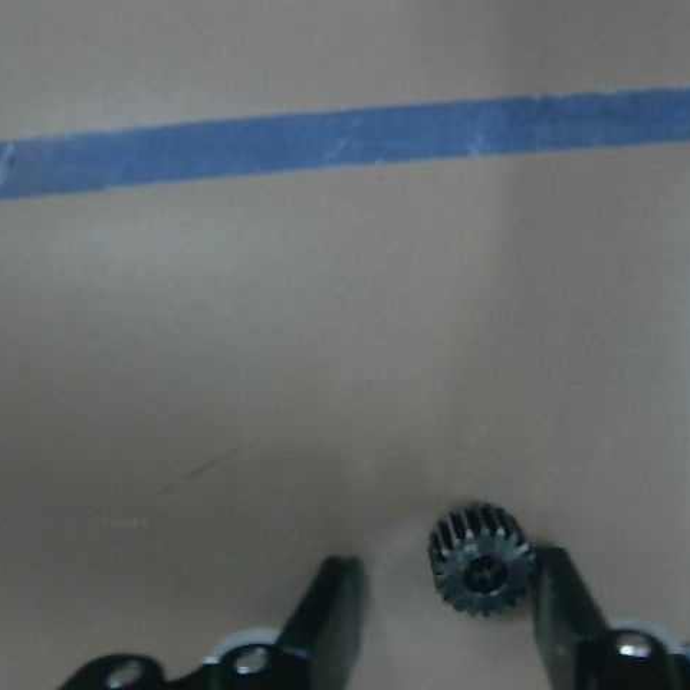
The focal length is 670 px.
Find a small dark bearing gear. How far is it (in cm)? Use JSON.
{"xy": [480, 554], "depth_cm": 14.1}
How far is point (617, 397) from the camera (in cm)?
14.2
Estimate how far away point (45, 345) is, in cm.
13.0
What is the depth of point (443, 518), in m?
0.15
